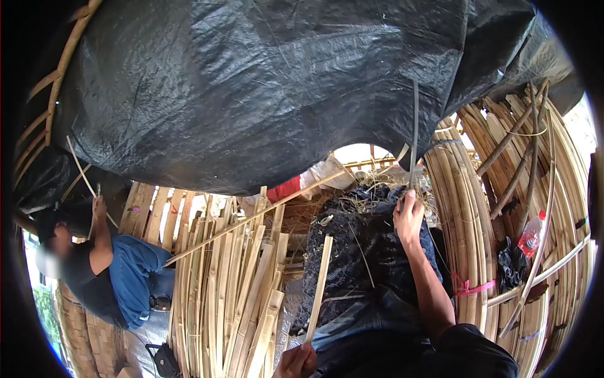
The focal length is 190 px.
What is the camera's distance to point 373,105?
24.72 inches

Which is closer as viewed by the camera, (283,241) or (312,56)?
(312,56)

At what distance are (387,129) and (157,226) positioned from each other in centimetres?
116.5

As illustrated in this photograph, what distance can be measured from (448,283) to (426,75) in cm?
62.7

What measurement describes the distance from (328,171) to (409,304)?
853mm

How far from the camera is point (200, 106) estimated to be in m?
0.41

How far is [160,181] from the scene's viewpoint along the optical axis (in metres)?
0.72

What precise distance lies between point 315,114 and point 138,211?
3.303 ft

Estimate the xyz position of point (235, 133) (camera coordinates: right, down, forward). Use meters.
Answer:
(-0.216, -0.184, 0.533)

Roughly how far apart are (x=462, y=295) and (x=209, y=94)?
2.949 feet

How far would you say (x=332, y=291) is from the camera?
0.47 metres

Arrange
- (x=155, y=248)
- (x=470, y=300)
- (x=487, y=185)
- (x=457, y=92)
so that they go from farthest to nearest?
1. (x=155, y=248)
2. (x=487, y=185)
3. (x=457, y=92)
4. (x=470, y=300)

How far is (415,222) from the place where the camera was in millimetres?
395

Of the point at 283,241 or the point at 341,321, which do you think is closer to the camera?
the point at 341,321

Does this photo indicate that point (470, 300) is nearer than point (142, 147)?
Yes

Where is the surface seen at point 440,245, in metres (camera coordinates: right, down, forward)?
(0.435, 0.162, 0.505)

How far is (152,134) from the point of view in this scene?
1.556 feet

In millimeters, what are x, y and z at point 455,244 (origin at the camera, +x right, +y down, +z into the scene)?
(456, 150, 451)

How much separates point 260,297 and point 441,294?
550 millimetres

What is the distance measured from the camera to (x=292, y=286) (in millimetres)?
607

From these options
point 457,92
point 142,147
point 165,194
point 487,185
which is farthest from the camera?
point 165,194

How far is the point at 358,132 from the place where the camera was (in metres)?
0.77

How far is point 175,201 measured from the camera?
92.1cm
